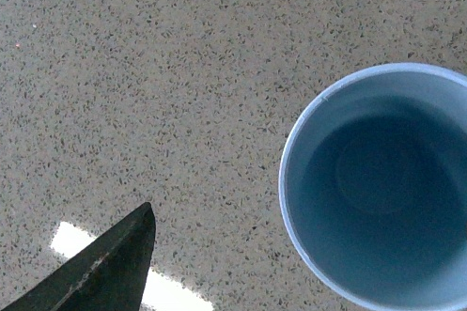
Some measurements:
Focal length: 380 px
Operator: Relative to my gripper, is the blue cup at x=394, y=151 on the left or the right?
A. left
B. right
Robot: B.
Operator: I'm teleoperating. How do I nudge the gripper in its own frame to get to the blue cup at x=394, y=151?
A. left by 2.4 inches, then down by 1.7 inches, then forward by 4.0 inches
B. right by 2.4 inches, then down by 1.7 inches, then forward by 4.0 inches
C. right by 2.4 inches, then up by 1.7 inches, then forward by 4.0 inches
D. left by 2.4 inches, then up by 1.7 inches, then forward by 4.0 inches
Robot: B.
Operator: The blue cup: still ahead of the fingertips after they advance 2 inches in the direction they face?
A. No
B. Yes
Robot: B.
